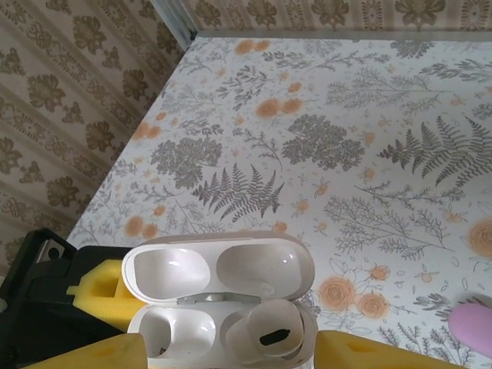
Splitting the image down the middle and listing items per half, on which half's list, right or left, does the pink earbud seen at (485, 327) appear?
right
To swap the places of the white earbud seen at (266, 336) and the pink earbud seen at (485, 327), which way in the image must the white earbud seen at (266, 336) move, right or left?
right
